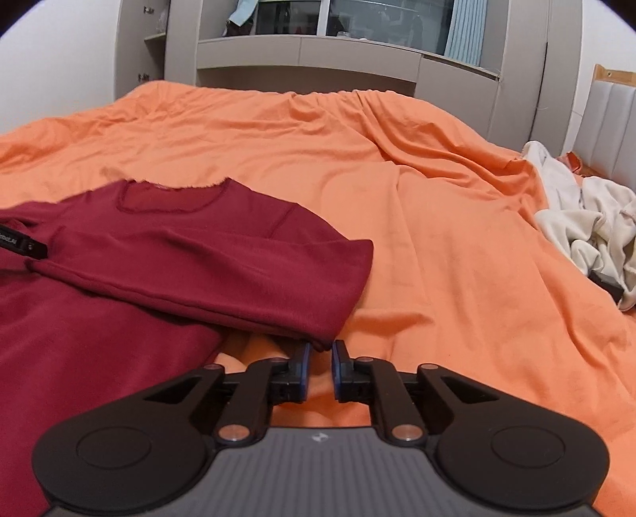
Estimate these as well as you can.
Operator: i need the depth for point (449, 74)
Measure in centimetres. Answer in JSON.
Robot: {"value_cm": 122.5}
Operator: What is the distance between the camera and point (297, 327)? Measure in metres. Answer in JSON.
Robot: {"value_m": 0.164}
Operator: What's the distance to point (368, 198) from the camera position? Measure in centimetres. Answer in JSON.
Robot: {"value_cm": 40.3}
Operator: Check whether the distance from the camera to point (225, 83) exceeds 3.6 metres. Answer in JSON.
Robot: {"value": false}
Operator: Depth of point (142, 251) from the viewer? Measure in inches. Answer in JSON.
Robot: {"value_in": 9.3}
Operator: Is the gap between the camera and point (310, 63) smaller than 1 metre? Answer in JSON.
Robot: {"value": false}
